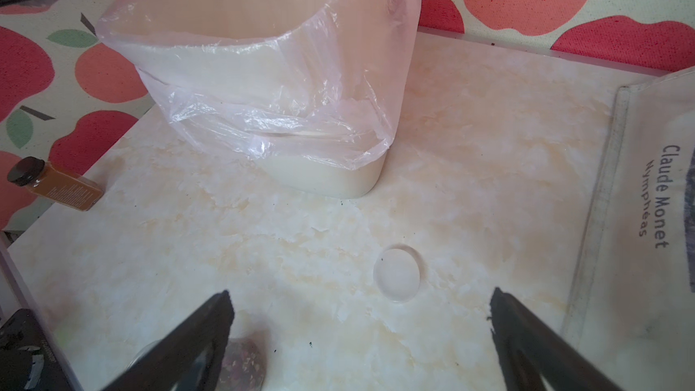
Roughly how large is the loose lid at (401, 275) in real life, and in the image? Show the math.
Real span: about 5.6 cm
Opposite edges: (373, 275), (420, 275)
Span in pixels = 420 - 373 = 47 px
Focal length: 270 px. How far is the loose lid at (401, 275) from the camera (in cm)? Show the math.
Distance from the camera = focal length * real span / span in pixels = 270 * 5.6 / 47 = 32.2 cm
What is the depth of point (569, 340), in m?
0.27
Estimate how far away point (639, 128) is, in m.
0.34
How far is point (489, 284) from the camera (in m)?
0.31
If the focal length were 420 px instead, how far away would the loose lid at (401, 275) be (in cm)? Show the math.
Distance from the camera = focal length * real span / span in pixels = 420 * 5.6 / 47 = 50.0 cm
